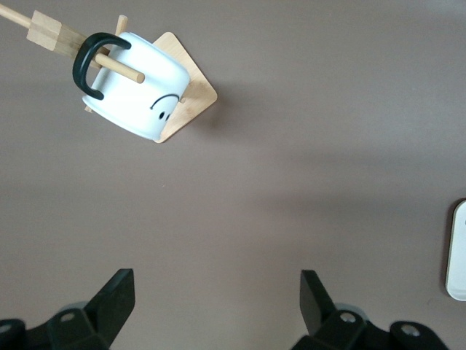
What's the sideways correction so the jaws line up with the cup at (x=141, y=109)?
0.086 meters to the left.
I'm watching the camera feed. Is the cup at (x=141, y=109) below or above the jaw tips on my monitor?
Above.
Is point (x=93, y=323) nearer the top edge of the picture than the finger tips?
No.
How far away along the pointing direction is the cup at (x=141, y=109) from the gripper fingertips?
0.135 meters.
